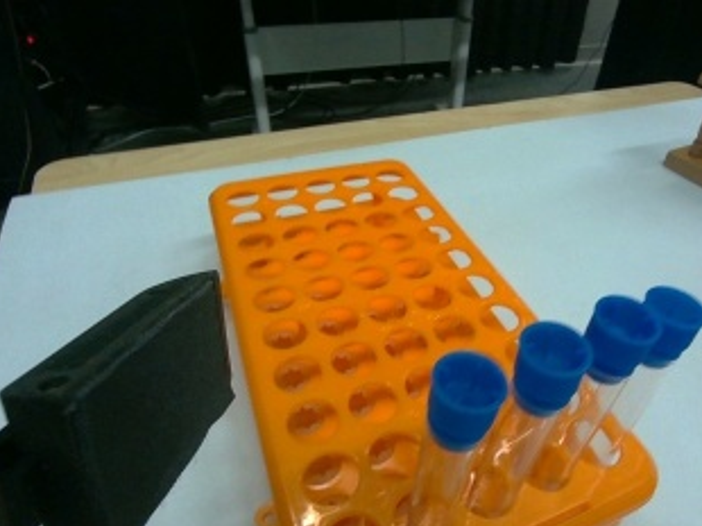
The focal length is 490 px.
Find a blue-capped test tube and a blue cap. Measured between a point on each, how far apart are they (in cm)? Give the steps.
Blue-capped test tube: at (553, 359), depth ≈ 11.2 cm
Blue cap: at (469, 382), depth ≈ 10.8 cm
Gap in the image plane ≈ 2.0 cm
Depth gap = 11.2 - 10.8 = 0.4 cm
Distance = √(gap in the image plane² + depth gap²) = √(2.0² + 0.4²) = 2.0 cm
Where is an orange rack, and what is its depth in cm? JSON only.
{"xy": [365, 289], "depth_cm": 22.9}
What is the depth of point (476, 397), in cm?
10.6
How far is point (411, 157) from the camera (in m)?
0.434
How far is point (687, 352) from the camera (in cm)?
27.7
